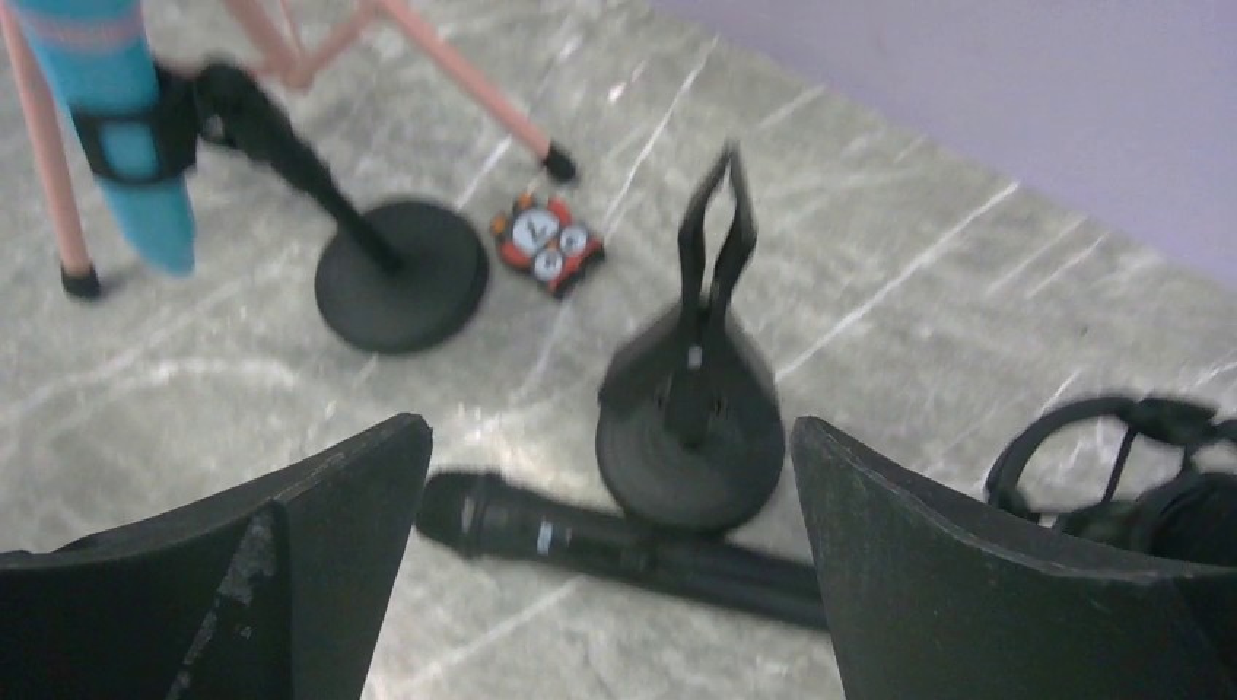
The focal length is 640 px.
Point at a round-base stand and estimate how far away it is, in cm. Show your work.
Pixel: (401, 309)
Endpoints: (315, 277), (487, 277)
Size in pixels = 487 - 315 = 172 px
Physical size ≈ 11.4 cm
Distance = focal length × physical size / size in pixels = 640 × 11.4 / 172 = 42.4 cm
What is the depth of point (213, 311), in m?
0.43
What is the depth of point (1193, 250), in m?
0.39
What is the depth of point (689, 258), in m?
0.16
